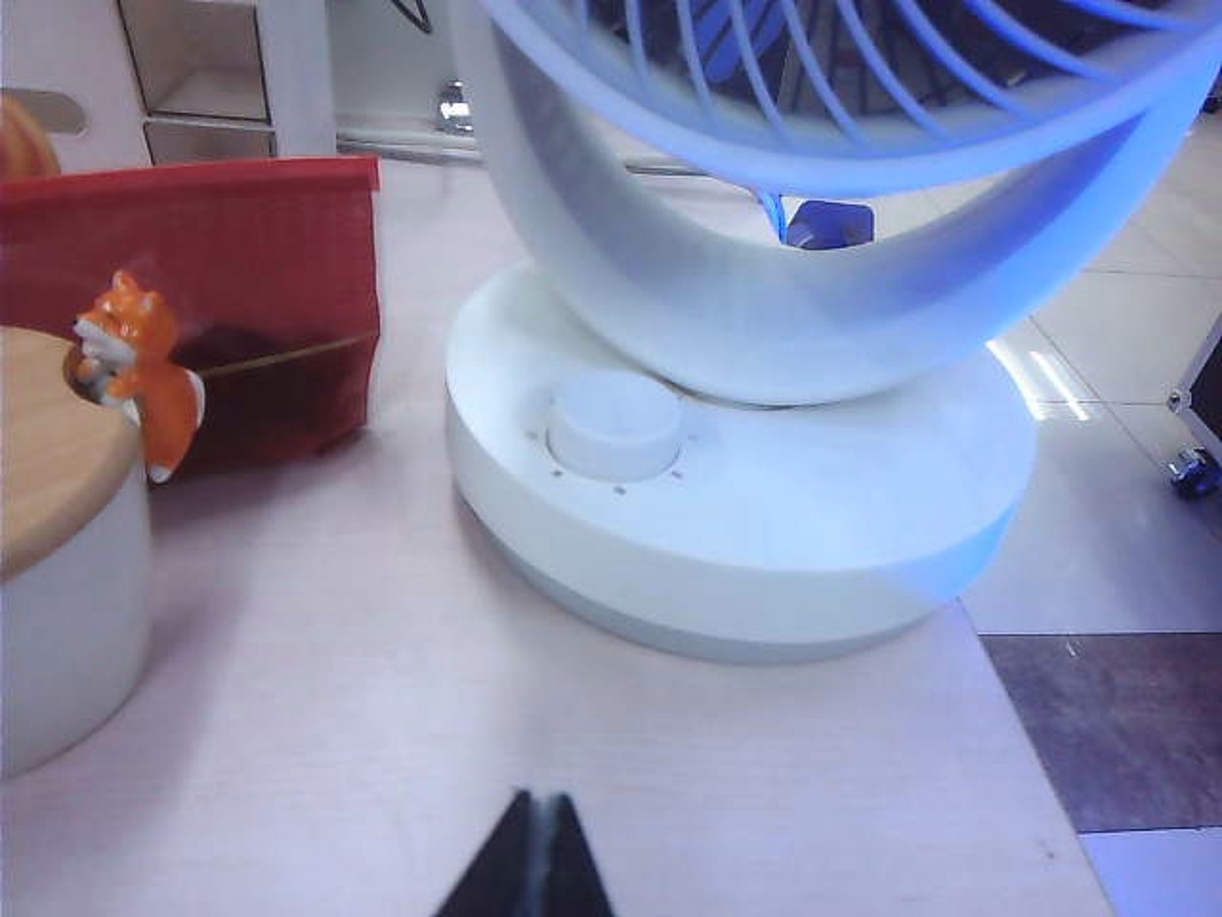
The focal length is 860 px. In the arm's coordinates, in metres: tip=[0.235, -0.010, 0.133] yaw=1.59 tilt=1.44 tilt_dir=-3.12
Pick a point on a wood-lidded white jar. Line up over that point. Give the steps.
Wood-lidded white jar: at (67, 545)
Where the gripper would land: below the picture
Error right in the picture ≈ -0.107 m
Error up in the picture ≈ 0.081 m
Picture right, in the arm's axes = (cos(yaw), sin(yaw)) = (cos(1.59), sin(1.59)) = (-0.019, 1.000)
Picture up, in the arm's axes = (-sin(yaw), cos(yaw)) = (-1.000, -0.019)
Move = error right * picture right + error up * picture up = -0.107 * (-0.019, 1.000) + 0.081 * (-1.000, -0.019) = (-0.079, -0.109) m
Target = tip + move = (0.235, -0.010) + (-0.079, -0.109) = (0.156, -0.119) m
Distance to move = sqrt((-0.079)^2 + (-0.109)^2) = 0.135 m
Already lined up (within 0.02 m)? 0.135 >= 0.02, so no
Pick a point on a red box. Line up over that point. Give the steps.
Red box: at (231, 287)
Where the gripper would land: below the picture
Error right in the picture ≈ -0.118 m
Error up in the picture ≈ 0.201 m
Picture right, in the arm's axes = (cos(yaw), sin(yaw)) = (cos(1.59), sin(1.59)) = (-0.019, 1.000)
Picture up, in the arm's axes = (-sin(yaw), cos(yaw)) = (-1.000, -0.019)
Move = error right * picture right + error up * picture up = -0.118 * (-0.019, 1.000) + 0.201 * (-1.000, -0.019) = (-0.199, -0.122) m
Target = tip + move = (0.235, -0.010) + (-0.199, -0.122) = (0.036, -0.132) m
Distance to move = sqrt((-0.199)^2 + (-0.122)^2) = 0.233 m
Already lined up (within 0.02 m)? 0.233 >= 0.02, so no
